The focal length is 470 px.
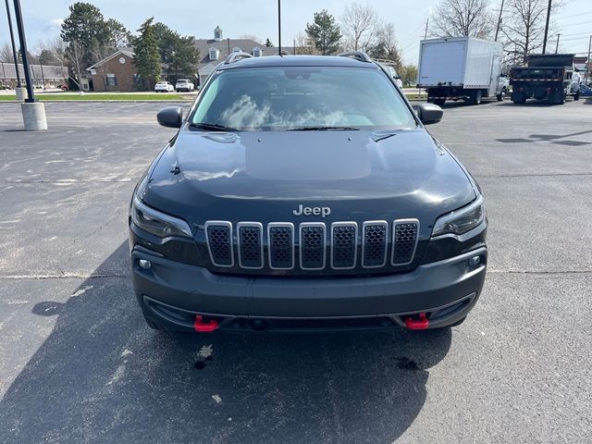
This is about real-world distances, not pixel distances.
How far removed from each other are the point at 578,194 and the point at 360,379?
5438 millimetres

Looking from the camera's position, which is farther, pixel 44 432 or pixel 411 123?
pixel 411 123

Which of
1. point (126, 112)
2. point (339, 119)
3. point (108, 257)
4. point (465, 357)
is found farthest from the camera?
point (126, 112)

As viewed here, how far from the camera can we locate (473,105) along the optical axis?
27891 millimetres

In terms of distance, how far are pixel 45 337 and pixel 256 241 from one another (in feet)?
6.08

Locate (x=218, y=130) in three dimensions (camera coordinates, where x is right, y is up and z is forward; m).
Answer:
(-0.56, 0.66, 3.43)

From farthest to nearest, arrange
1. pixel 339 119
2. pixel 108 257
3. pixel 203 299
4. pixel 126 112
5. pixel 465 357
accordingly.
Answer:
pixel 126 112, pixel 108 257, pixel 339 119, pixel 465 357, pixel 203 299

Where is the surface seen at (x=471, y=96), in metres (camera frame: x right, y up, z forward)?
(10.54, 7.54, 28.33)

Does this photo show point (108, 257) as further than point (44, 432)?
Yes

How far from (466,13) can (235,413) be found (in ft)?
223

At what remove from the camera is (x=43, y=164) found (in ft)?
30.2

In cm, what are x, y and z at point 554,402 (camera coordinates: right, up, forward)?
(137, -96, 249)

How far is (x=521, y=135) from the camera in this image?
1291cm

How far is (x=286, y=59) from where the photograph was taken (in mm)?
4449

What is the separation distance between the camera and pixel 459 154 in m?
9.91

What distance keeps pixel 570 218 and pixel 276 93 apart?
13.0 ft

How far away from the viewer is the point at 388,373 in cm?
277

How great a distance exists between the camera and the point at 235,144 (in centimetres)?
304

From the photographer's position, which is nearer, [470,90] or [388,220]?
[388,220]

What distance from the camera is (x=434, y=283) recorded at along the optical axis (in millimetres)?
2334

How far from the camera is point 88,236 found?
16.8ft

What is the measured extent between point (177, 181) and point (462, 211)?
60.5 inches

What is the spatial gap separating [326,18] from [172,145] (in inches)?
2847
